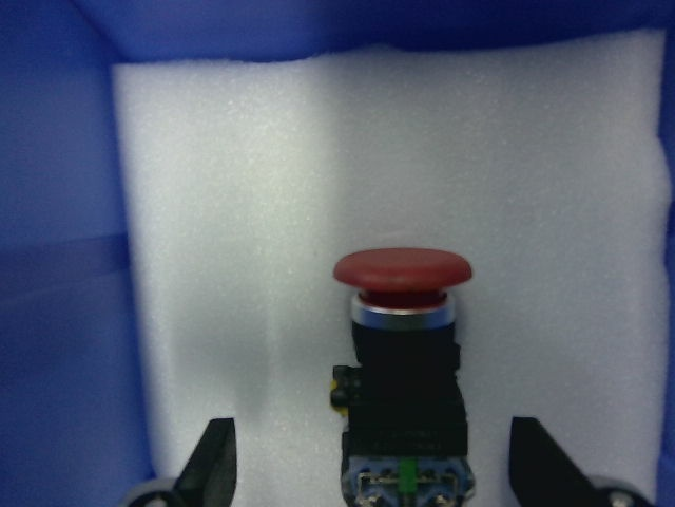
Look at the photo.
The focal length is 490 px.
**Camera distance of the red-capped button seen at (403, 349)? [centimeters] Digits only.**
13.1

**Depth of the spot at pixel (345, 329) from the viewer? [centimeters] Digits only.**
16.2

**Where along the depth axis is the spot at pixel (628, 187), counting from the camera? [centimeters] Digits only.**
15.3

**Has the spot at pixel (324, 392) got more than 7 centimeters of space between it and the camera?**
Yes

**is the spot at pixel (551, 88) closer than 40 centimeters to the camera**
Yes

